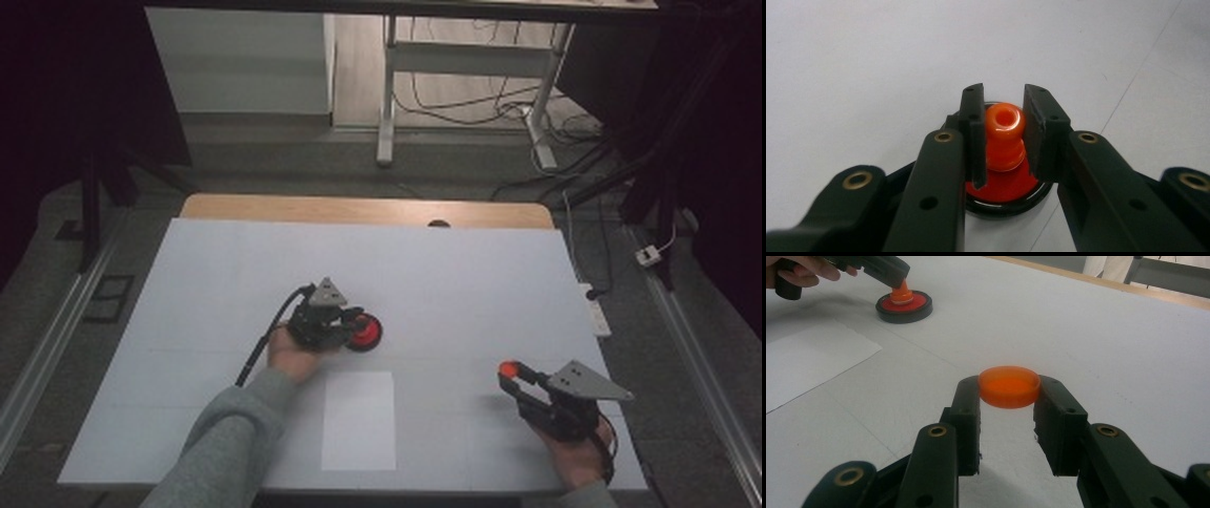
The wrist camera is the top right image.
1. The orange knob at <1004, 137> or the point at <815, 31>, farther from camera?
The point at <815, 31>
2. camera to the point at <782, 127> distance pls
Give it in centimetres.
13.5 centimetres
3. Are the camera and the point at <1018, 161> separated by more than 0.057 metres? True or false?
True
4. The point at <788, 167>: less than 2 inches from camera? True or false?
False
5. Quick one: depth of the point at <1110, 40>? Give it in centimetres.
20.6 centimetres
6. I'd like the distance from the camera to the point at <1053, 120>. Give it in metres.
0.079 metres
